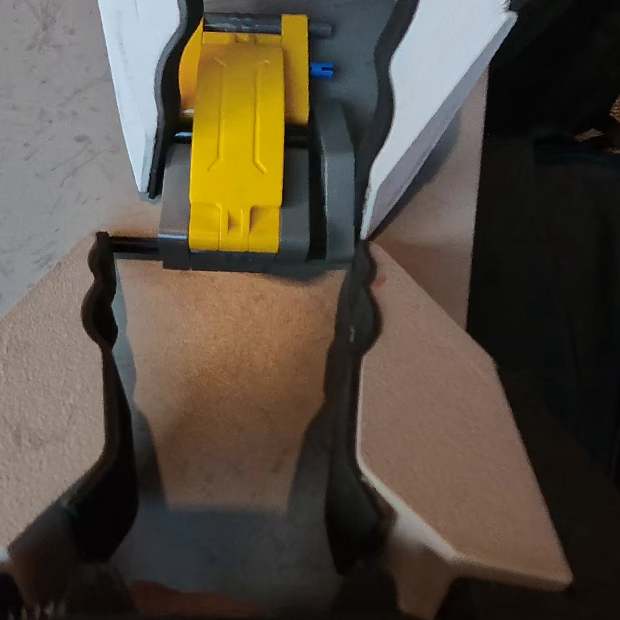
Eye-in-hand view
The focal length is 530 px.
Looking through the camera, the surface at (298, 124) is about 15.2cm away.
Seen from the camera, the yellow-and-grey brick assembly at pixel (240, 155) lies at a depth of 13.6cm.
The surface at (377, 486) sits 7.3cm from the camera.
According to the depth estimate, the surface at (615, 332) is 25.7cm from the camera.
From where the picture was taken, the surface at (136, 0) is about 11.0cm away.
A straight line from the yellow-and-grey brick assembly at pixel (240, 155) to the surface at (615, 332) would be 20.0cm long.
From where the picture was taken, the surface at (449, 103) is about 12.4cm away.
